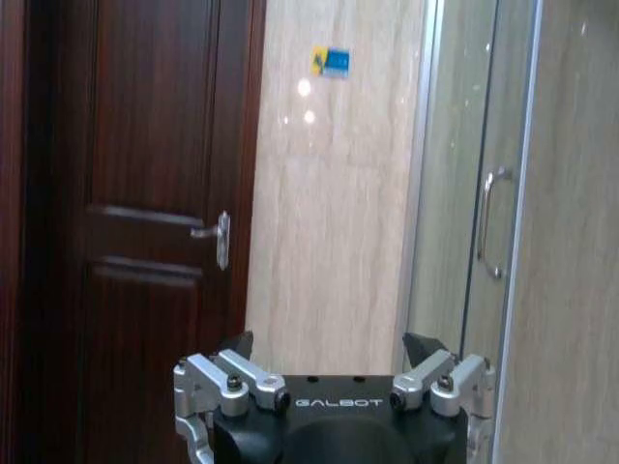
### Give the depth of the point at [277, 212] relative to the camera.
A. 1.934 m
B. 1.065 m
B.

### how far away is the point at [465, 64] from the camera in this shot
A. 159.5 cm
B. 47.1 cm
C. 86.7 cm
C.

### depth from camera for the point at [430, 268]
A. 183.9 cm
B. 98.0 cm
B.

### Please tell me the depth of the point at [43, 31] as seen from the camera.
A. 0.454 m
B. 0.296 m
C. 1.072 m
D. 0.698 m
C.

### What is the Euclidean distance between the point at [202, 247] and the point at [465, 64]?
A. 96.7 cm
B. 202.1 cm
A.

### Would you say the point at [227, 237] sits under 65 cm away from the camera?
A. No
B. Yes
A.

